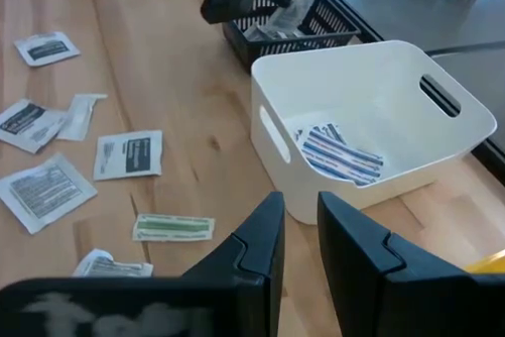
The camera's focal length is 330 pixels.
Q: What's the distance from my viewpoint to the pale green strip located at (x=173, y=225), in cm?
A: Somewhere near 25.9 centimetres.
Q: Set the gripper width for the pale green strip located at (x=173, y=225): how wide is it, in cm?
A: About 2.1 centimetres, judging by the image.
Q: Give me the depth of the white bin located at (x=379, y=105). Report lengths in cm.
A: The white bin located at (x=379, y=105) sits about 38.9 centimetres away.
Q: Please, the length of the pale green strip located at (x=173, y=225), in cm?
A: I make the pale green strip located at (x=173, y=225) about 6.1 centimetres.
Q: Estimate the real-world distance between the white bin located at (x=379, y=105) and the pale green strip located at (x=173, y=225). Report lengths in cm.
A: Close to 26.7 centimetres.
